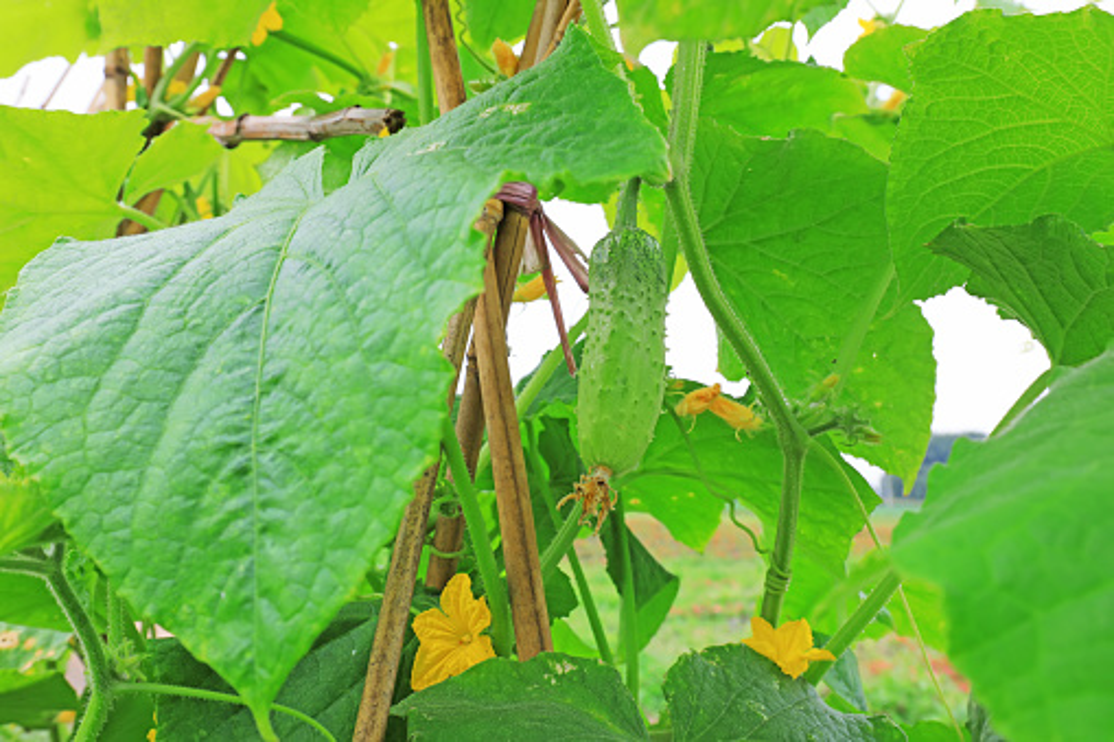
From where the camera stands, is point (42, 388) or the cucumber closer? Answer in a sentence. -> Point (42, 388) is in front.
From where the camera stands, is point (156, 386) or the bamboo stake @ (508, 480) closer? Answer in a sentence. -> Point (156, 386) is in front.
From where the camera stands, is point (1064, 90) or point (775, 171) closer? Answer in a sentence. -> Point (1064, 90) is in front.
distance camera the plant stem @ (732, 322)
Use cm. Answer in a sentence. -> The camera is 53.7 centimeters from the plant stem @ (732, 322).
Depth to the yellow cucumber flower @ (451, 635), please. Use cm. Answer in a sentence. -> I'd estimate 54.9 centimeters.
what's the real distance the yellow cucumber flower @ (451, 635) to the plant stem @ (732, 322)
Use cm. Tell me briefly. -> Looks like 18.3 centimeters.
